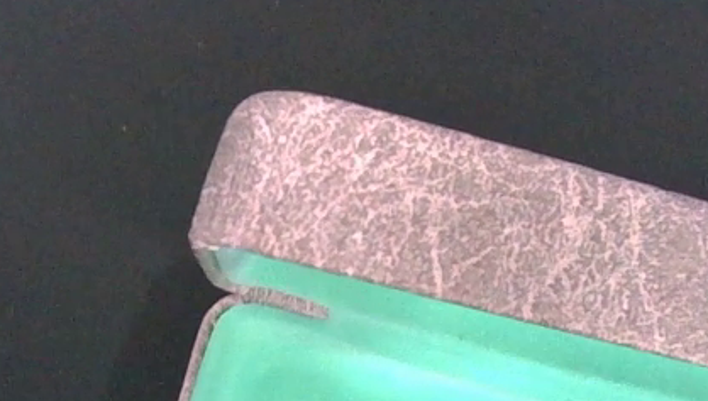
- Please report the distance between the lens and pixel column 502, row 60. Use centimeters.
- 15.7 centimeters
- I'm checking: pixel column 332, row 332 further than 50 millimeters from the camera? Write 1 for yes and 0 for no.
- 1
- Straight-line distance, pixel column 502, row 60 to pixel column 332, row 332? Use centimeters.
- 6.9 centimeters
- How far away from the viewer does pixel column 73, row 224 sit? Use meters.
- 0.138 meters
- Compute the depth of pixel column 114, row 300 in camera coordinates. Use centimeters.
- 13.6 centimeters
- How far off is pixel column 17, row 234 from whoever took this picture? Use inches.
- 5.4 inches
